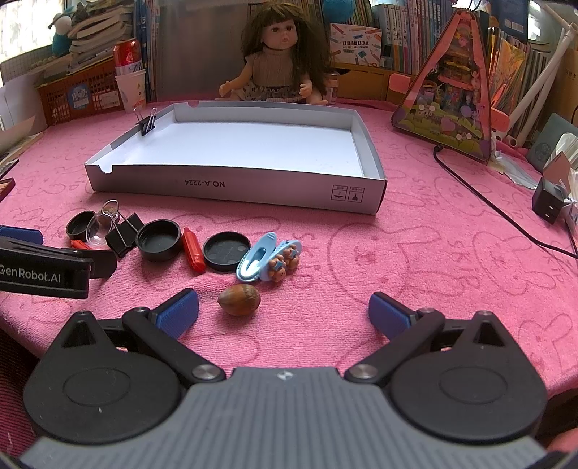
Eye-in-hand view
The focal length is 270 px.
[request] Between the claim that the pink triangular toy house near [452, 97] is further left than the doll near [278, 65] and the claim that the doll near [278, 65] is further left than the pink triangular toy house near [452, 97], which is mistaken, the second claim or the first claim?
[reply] the first claim
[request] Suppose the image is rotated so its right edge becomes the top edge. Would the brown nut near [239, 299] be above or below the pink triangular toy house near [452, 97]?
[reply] below
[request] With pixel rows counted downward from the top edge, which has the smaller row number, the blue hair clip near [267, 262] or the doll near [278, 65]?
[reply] the doll
